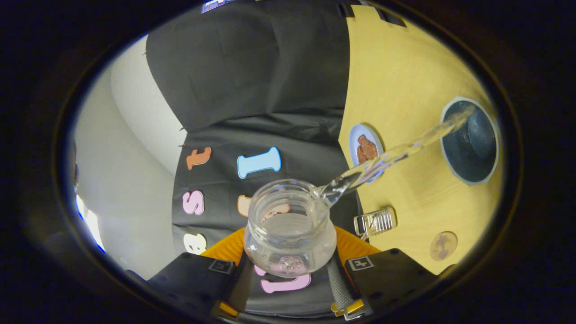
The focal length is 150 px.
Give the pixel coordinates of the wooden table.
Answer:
(405, 80)

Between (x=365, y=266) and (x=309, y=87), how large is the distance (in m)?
1.079

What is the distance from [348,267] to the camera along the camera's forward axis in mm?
63

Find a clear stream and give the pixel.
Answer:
[396, 155]

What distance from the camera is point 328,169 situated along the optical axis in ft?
2.492

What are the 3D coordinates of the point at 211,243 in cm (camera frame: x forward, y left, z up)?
(71.1, 51.3, -54.9)

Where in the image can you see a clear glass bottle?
[290, 225]

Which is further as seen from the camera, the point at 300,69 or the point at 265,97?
the point at 265,97

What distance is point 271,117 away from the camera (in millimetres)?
1077

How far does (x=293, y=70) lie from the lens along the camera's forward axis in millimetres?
771

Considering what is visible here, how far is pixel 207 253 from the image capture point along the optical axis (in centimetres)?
7.8

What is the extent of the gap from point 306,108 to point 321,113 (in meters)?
0.132

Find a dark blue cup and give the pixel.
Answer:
(466, 157)

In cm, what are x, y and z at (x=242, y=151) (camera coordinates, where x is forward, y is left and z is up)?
(97.9, 34.7, 12.6)

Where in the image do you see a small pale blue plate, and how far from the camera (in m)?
(356, 135), 0.471 m

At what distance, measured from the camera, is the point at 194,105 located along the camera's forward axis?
1.050 metres

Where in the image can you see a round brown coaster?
[443, 245]

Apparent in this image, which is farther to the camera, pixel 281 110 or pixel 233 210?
pixel 281 110

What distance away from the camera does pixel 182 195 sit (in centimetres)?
94.6

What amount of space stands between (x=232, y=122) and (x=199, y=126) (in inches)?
18.07

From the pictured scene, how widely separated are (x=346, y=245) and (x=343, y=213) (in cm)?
62.5

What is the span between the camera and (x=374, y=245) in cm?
41.6

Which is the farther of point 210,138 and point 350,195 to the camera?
point 210,138
